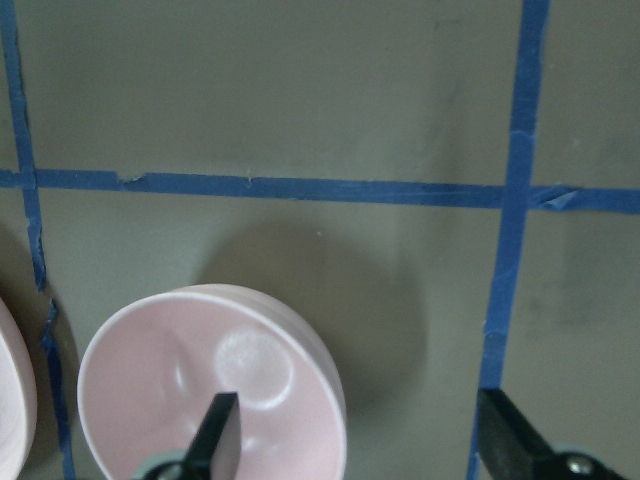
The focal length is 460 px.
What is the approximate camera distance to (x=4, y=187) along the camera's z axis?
25.1cm

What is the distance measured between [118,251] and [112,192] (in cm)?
3.1

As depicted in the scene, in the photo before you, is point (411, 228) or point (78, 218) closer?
point (411, 228)

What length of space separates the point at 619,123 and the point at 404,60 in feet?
0.287

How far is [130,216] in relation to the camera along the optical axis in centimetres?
23.8

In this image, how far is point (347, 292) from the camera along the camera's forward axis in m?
0.222

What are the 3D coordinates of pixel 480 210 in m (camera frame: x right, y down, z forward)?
(0.068, -0.013, 0.200)

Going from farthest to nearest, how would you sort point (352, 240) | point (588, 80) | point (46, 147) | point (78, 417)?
point (78, 417) > point (46, 147) > point (352, 240) > point (588, 80)

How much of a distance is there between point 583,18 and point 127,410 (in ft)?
0.843

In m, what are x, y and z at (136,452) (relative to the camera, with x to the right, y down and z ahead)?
(-0.089, 0.101, 0.222)

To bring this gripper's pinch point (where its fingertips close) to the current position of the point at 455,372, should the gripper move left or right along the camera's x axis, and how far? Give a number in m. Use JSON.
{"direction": "right", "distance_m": 0.052}

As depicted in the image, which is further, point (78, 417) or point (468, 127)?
point (78, 417)

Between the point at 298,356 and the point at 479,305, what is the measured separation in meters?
0.090

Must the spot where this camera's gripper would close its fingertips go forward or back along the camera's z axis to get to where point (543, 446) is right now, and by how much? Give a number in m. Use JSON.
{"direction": "back", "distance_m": 0.046}

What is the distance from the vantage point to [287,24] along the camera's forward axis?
198 mm

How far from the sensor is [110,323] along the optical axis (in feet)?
0.633

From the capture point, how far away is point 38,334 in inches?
10.64

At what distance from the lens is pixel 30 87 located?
232 millimetres

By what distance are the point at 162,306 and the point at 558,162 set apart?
6.97 inches

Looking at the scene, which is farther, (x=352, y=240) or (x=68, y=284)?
(x=68, y=284)

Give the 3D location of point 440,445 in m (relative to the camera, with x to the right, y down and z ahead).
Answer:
(0.060, 0.102, 0.232)

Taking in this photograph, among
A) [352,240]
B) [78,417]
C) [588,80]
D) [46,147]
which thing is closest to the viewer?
[588,80]

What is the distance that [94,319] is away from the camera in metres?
0.259

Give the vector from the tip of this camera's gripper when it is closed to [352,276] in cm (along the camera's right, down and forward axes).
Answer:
(0.3, -4.1, 5.9)

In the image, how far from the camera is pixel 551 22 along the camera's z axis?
0.578ft

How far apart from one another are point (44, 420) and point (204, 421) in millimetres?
216

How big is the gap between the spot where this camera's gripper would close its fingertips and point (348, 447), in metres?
0.099
